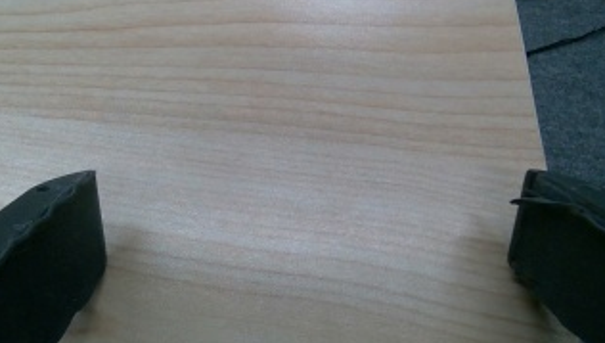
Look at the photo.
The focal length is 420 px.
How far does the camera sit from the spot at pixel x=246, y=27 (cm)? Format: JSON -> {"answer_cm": 13}
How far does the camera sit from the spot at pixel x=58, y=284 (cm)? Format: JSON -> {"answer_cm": 7}
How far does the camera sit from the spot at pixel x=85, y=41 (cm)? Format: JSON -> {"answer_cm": 12}
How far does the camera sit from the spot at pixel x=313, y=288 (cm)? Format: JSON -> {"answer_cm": 10}
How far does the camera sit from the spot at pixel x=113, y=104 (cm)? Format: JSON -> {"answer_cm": 11}
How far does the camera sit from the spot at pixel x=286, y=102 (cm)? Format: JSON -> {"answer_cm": 12}
